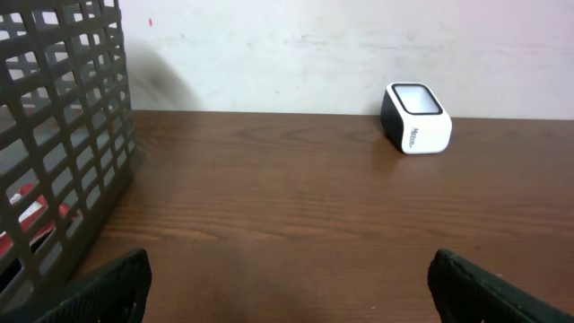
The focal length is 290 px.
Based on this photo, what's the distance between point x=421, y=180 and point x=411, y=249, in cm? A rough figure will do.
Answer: Just about 14 cm.
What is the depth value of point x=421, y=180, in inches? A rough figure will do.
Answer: 17 in.
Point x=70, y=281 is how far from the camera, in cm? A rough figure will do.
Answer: That's 26 cm.
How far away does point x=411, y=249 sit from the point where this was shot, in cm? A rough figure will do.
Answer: About 32 cm from the camera.
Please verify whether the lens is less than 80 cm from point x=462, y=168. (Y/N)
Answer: Y
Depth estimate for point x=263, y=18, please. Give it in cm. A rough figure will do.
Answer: Its depth is about 52 cm.
